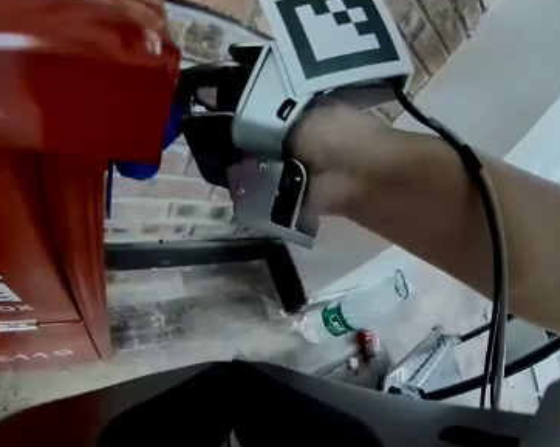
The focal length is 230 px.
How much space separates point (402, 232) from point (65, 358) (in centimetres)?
44.7

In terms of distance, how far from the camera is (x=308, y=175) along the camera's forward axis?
14.9cm

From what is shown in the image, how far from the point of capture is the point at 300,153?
0.462ft

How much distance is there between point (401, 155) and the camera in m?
0.117

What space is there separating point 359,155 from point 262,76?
0.212 ft

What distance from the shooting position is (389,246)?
49.0cm

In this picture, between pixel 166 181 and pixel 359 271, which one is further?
pixel 359 271

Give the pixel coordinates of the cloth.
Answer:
[140, 169]

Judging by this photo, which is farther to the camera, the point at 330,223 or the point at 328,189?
the point at 330,223

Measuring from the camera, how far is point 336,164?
135mm

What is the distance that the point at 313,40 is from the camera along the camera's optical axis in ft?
0.352

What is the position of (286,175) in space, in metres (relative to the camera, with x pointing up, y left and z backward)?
(0.030, -0.005, -0.150)

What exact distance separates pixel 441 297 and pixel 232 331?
1.711 meters

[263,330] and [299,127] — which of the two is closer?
[299,127]

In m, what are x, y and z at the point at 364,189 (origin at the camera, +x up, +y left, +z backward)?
(0.019, -0.047, -0.133)

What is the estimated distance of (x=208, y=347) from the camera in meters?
0.481

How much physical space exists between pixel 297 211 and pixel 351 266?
437 mm

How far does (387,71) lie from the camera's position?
0.344 feet
